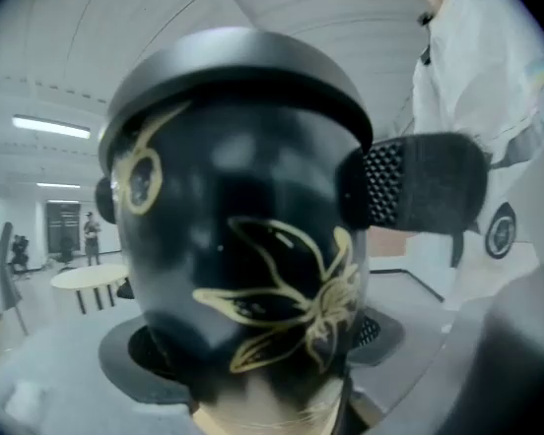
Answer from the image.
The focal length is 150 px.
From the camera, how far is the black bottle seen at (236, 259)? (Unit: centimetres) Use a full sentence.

The distance between the lens and the black bottle seen at (236, 259) is 10.6 cm.

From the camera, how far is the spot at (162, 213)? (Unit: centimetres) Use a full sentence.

The distance between the lens and the spot at (162, 213) is 10.3 cm.

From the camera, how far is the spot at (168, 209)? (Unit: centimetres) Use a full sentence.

The distance between the lens and the spot at (168, 209) is 10.4 cm.

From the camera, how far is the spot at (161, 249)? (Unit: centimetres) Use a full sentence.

The distance between the lens and the spot at (161, 249) is 10.2 cm.

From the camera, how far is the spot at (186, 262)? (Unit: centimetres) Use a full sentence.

The distance between the lens and the spot at (186, 262) is 10.3 cm.

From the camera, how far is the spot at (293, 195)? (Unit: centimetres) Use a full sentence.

The distance between the lens and the spot at (293, 195) is 11.6 cm.

